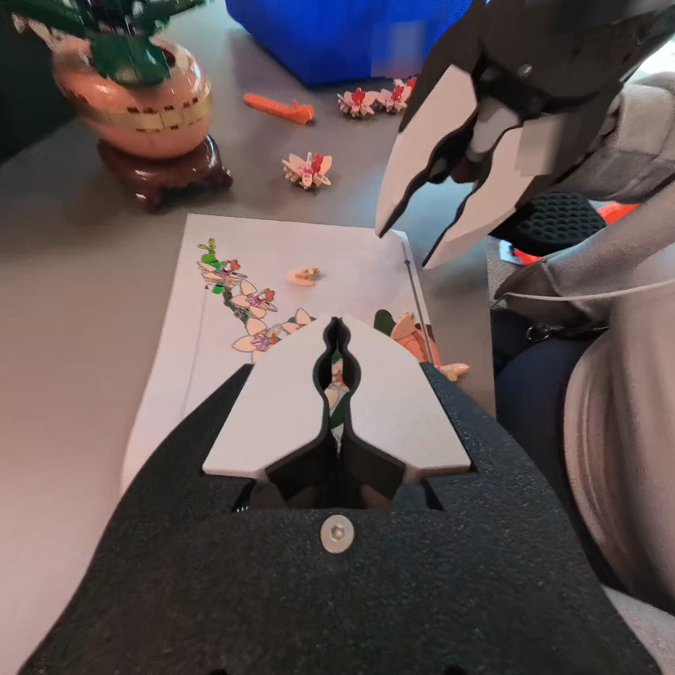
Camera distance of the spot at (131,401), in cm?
approximately 14.8 cm
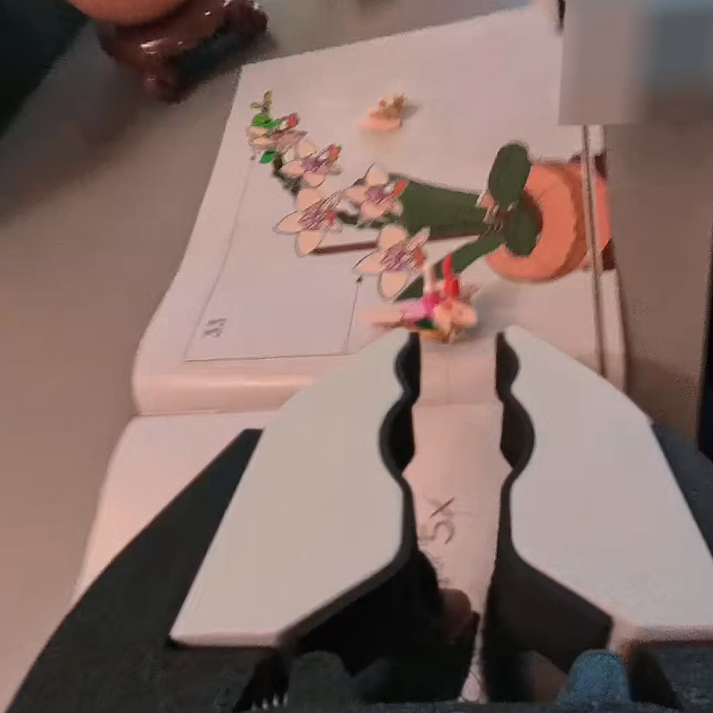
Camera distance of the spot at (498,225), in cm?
approximately 20.1 cm
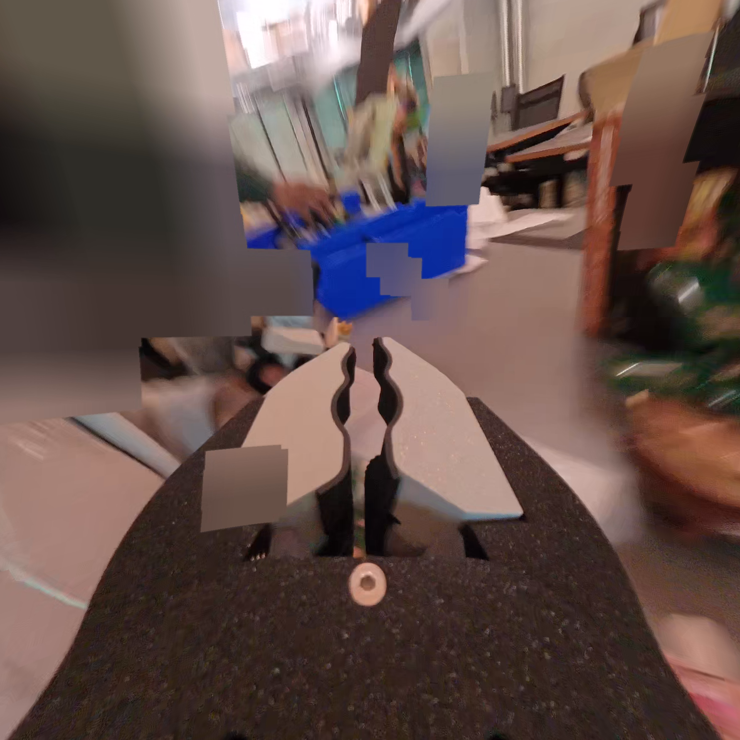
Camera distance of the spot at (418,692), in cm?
approximately 3.9 cm
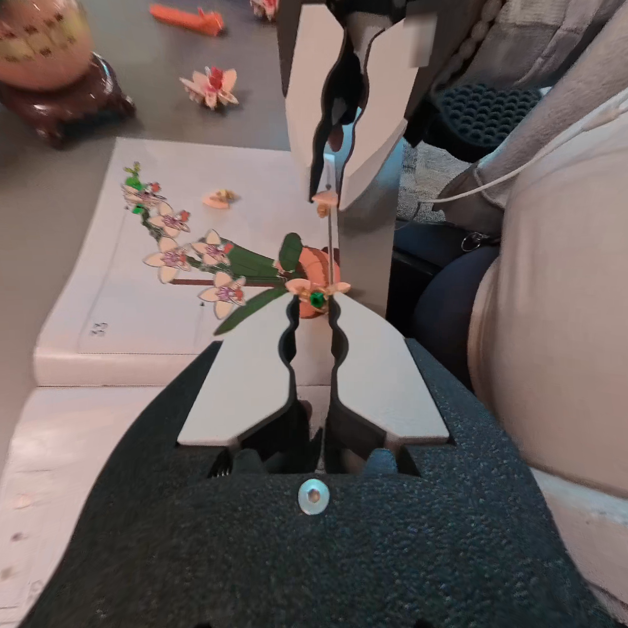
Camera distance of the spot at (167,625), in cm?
approximately 3.7 cm
